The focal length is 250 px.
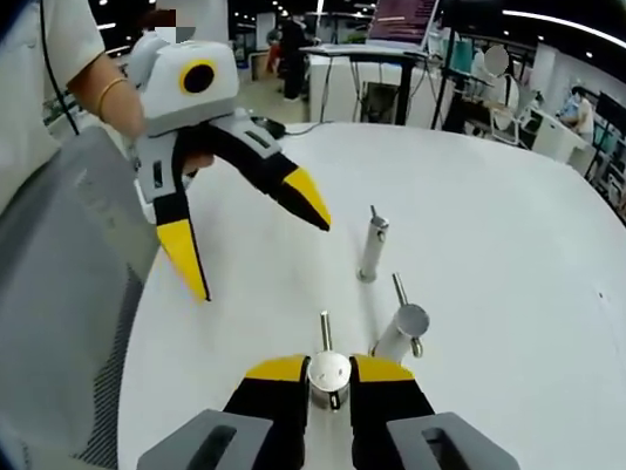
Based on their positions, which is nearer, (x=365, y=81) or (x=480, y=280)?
(x=480, y=280)

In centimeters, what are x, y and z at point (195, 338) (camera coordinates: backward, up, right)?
(-17.0, -8.1, -9.5)

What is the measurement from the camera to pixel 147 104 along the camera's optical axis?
124 millimetres

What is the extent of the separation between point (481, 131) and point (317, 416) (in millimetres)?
2459

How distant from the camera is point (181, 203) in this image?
134 mm

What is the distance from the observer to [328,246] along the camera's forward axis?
24.0cm

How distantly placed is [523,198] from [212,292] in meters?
0.487

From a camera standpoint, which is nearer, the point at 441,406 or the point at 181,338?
the point at 441,406

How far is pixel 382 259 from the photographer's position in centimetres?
22.7

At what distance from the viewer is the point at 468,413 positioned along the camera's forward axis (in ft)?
0.391

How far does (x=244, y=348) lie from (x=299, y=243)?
11.5 cm

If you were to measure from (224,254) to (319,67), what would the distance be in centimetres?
195.6

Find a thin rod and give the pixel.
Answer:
(324, 328)

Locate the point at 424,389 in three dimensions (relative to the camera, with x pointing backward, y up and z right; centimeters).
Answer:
(-13.9, -11.0, 7.9)

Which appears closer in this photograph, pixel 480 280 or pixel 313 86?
pixel 480 280

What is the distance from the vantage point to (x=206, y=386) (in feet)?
0.469

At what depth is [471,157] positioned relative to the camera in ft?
1.345

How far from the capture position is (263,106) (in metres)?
3.120
